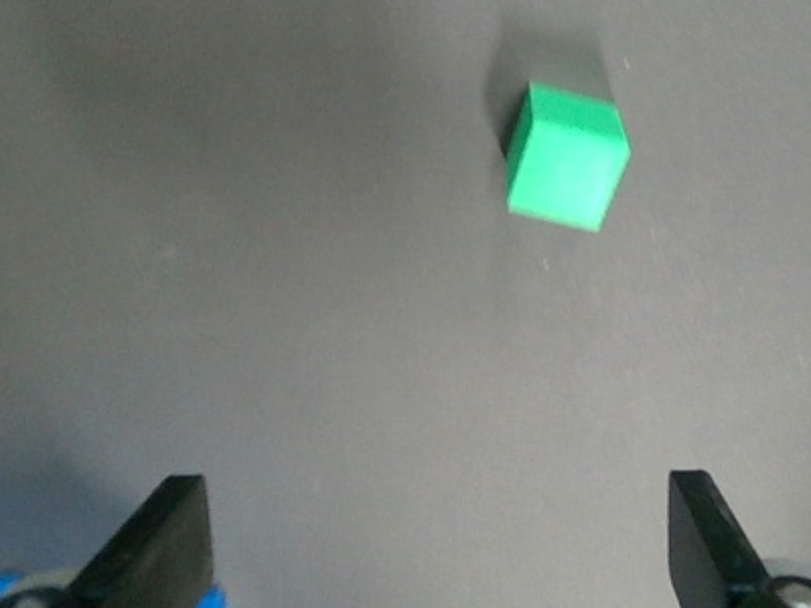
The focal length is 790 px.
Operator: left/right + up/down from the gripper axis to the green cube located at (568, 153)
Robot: 3.7 centimeters to the right; 7.8 centimeters up
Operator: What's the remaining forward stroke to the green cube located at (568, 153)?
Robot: About 11.7 centimeters
